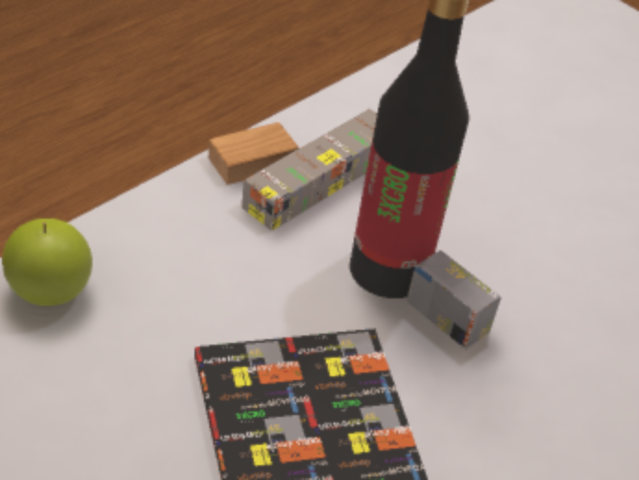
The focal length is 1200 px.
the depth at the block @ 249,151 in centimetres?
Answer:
~119.3 cm.
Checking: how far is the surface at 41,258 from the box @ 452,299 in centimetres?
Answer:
~35.5 cm.
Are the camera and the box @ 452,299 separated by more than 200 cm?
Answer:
No.
